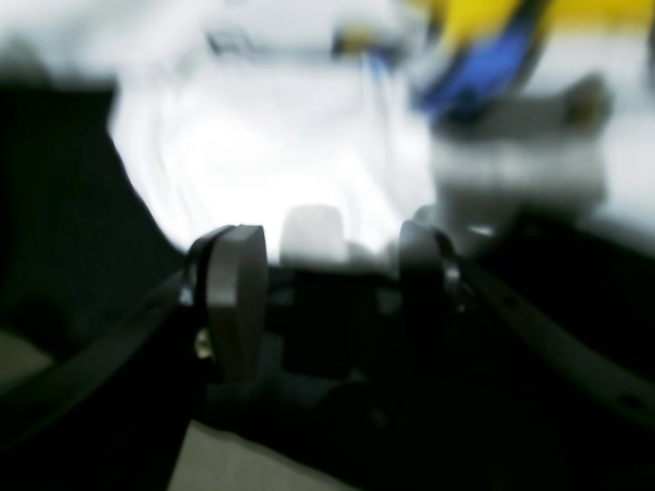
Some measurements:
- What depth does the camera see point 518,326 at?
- Roughly 6.5 cm.
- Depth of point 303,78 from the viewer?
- Roughly 15.6 cm.
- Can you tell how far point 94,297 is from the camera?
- Roughly 19.2 cm.
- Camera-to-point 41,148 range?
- Roughly 18.7 cm.
